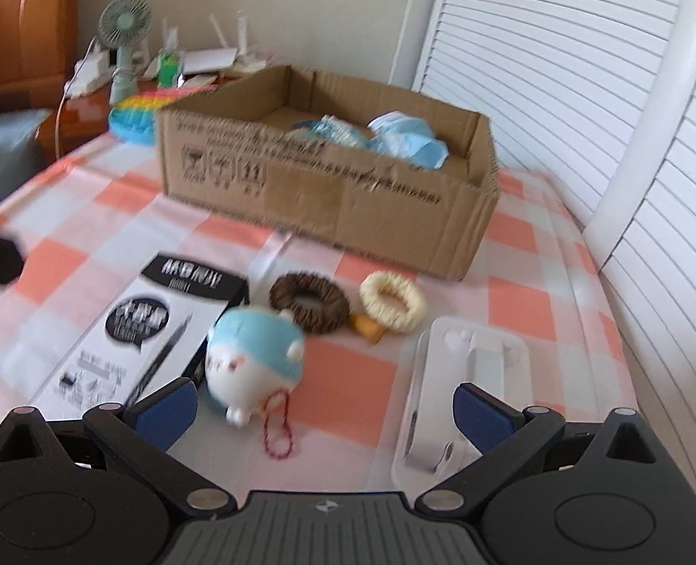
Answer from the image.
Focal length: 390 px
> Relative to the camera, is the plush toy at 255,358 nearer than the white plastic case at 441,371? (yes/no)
Yes.
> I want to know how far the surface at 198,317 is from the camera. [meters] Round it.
0.19 m.
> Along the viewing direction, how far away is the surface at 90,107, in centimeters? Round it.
59 cm.
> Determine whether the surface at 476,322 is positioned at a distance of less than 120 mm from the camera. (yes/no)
No.
